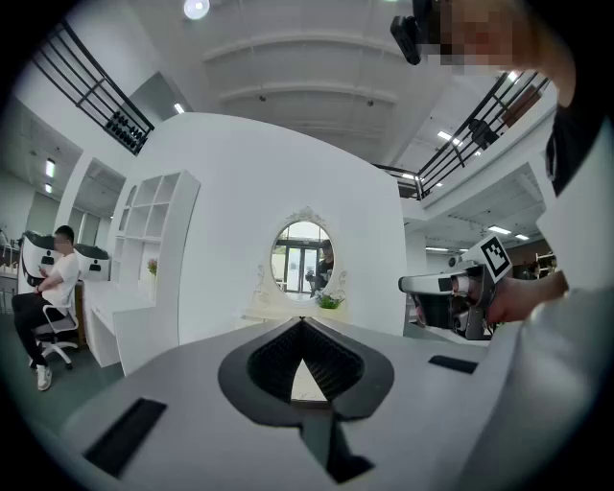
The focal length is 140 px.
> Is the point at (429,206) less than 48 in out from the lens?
No.
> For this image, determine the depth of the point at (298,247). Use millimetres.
1061 mm.
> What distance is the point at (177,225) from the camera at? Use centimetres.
99.6 cm.
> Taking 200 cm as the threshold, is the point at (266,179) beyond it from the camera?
No.
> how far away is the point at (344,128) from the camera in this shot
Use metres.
4.272 m.
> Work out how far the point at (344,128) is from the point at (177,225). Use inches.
228.3 in.
